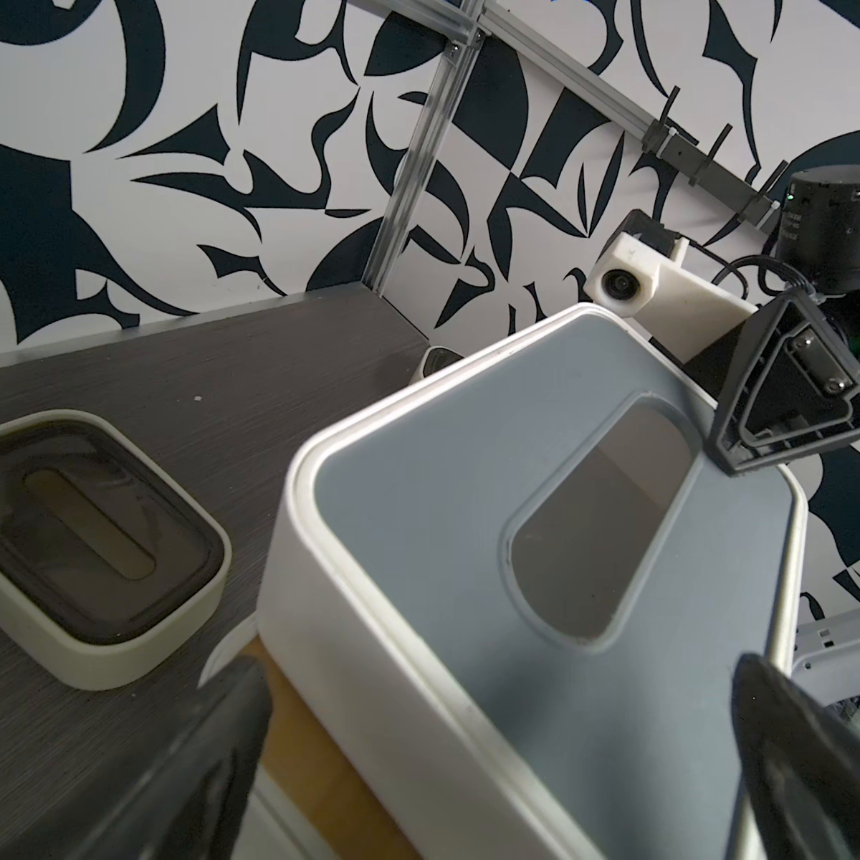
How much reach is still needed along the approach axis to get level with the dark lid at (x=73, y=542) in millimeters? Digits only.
202
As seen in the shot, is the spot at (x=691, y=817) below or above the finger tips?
below
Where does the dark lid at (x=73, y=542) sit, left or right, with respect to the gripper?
left
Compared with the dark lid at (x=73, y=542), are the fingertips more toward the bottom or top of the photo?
bottom
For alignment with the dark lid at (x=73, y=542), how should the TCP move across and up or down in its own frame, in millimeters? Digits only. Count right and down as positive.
-293, 141
